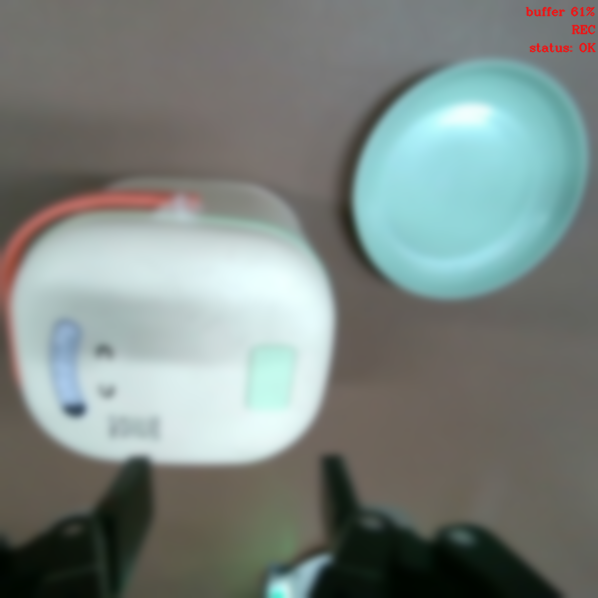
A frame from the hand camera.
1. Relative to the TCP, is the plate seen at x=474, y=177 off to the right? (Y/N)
Y
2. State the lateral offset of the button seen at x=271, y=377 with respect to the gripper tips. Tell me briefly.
0.4 in right.
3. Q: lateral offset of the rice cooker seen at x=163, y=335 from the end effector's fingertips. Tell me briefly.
Maybe 1.9 in left.
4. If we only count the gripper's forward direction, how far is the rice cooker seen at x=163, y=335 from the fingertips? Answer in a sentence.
That'd be 4.4 in.
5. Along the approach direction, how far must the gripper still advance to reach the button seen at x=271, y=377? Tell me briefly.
Something like 4.9 in.
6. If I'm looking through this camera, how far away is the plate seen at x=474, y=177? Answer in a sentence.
I'd estimate 16.5 in.
